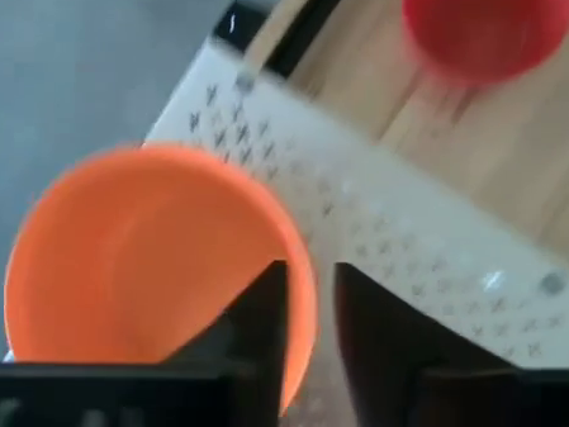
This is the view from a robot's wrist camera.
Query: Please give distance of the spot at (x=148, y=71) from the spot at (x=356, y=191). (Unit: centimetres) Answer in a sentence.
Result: The vector from the spot at (x=148, y=71) to the spot at (x=356, y=191) has a length of 121.1 cm.
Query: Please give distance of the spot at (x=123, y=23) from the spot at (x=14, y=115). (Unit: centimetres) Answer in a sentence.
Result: The vector from the spot at (x=123, y=23) to the spot at (x=14, y=115) has a length of 46.2 cm.
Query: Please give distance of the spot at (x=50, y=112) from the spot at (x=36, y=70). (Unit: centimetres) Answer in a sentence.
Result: The vector from the spot at (x=50, y=112) to the spot at (x=36, y=70) has a length of 14.8 cm.
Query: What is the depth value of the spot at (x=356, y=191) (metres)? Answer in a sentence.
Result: The spot at (x=356, y=191) appears at a camera distance of 0.201 m.
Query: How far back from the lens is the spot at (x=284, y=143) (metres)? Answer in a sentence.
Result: In this image, the depth of the spot at (x=284, y=143) is roughly 0.207 m.
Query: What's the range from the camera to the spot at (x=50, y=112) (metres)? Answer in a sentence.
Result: Seen from the camera, the spot at (x=50, y=112) lies at a depth of 1.283 m.
